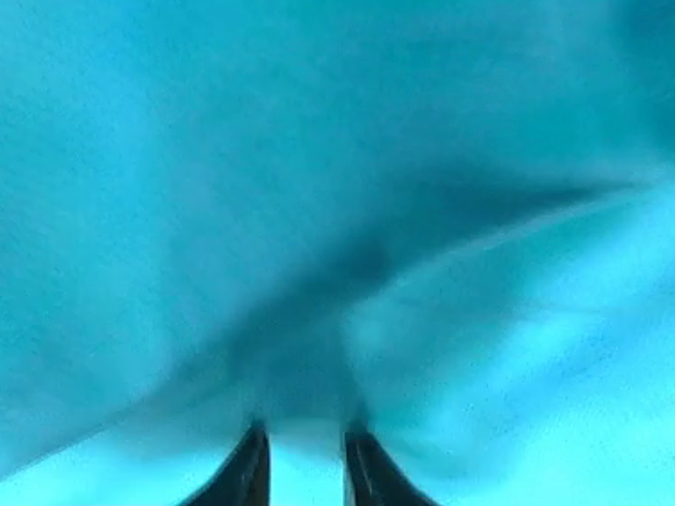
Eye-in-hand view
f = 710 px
How far would my fingertips travel in a straight line to get to the cloth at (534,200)? Answer: Roughly 69 mm.
